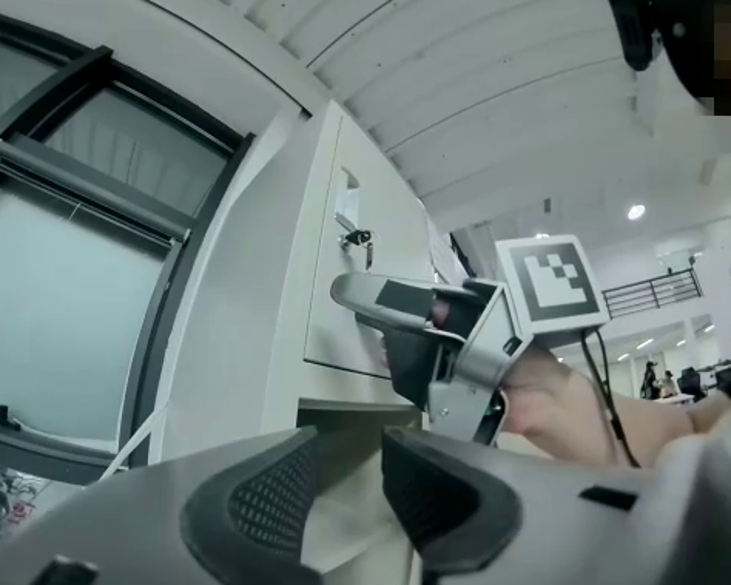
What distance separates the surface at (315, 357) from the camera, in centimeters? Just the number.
19.2
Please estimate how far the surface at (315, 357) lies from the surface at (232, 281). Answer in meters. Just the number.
0.180
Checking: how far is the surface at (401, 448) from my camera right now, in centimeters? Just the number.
8.9
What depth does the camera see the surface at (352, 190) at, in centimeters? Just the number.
32.0
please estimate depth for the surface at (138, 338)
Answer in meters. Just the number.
0.524
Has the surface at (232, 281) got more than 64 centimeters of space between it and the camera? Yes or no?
no
